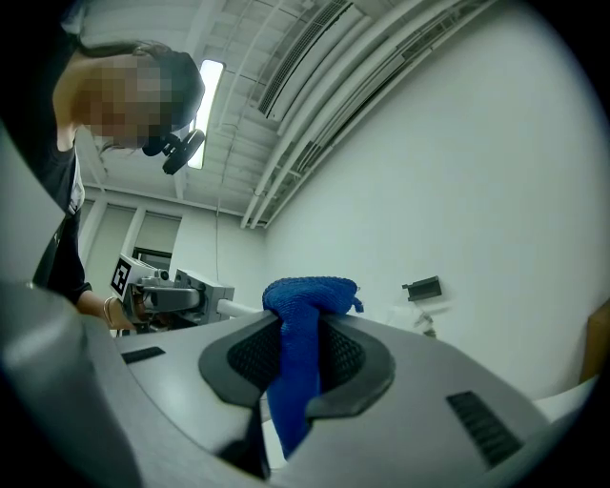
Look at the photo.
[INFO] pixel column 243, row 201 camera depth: 242 centimetres.
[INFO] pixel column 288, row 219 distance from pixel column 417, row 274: 166 centimetres.
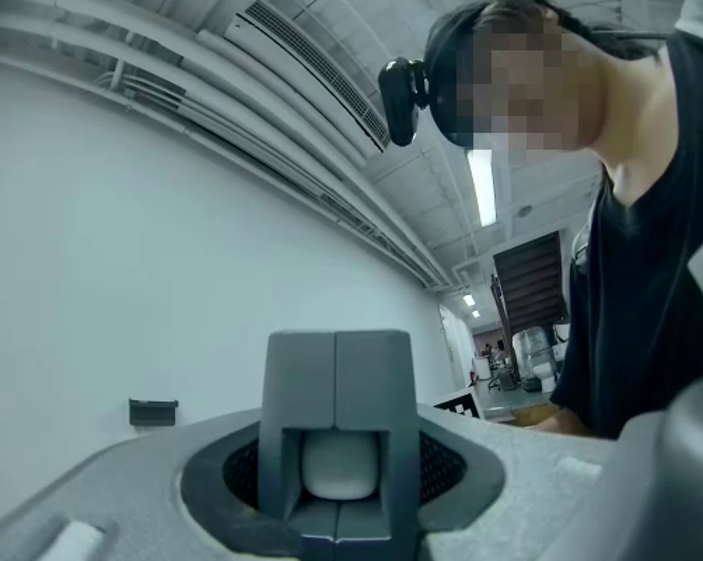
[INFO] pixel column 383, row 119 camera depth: 128 centimetres.
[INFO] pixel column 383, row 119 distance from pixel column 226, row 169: 109 centimetres.
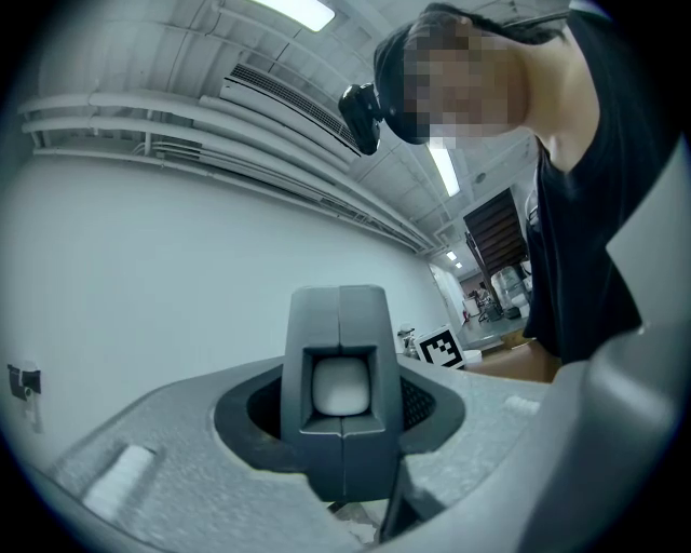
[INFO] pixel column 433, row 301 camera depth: 294 centimetres.
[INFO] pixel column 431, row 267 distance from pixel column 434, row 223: 133 centimetres.
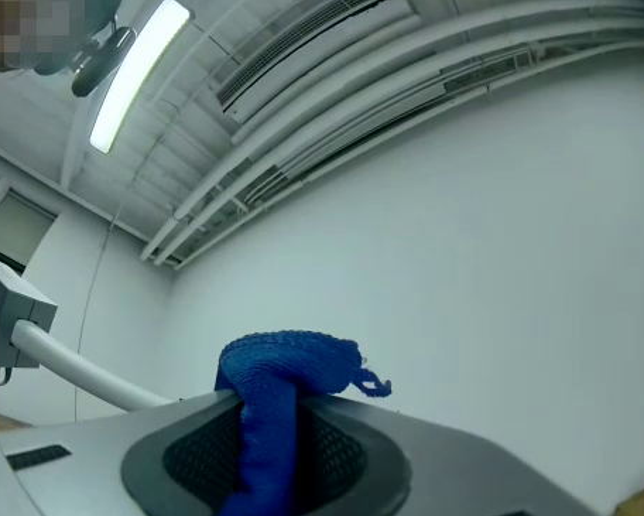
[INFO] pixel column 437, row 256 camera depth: 82 centimetres.
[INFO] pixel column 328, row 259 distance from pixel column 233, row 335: 75 centimetres.
